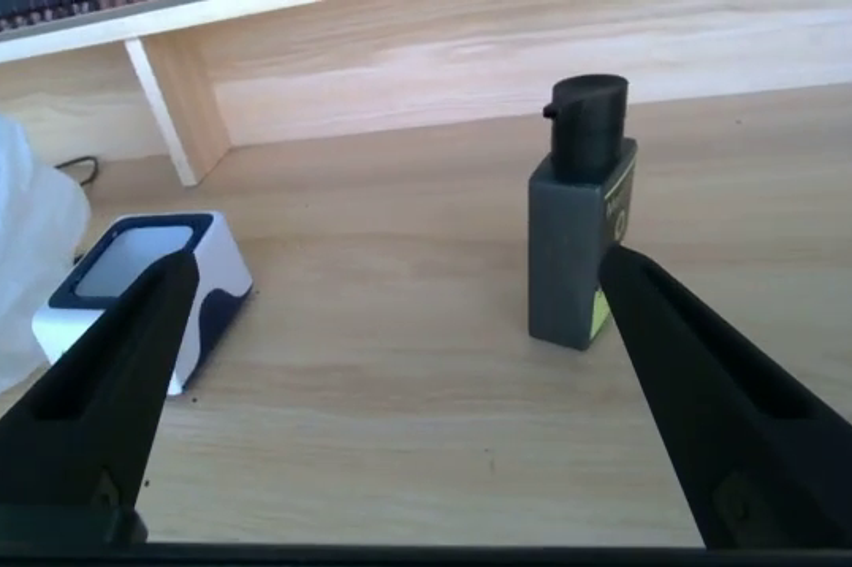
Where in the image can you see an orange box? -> I can't spot any orange box.
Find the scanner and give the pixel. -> (144, 301)
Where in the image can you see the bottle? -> (580, 214)
